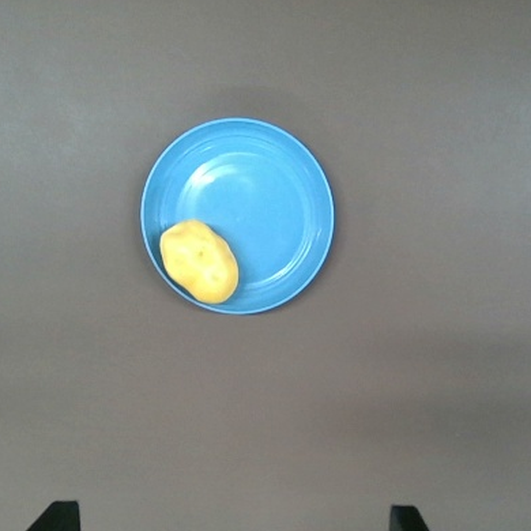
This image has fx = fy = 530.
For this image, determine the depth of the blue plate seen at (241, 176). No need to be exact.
55 cm
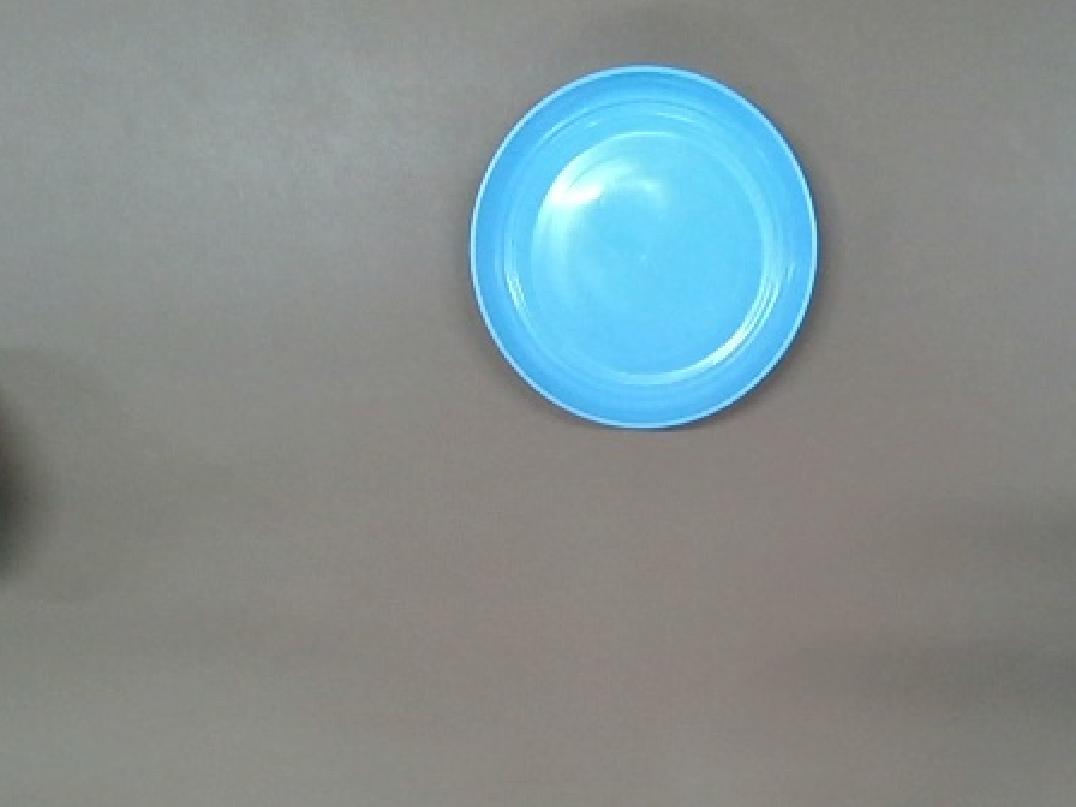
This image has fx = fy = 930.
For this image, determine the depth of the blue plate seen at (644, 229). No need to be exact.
55 cm
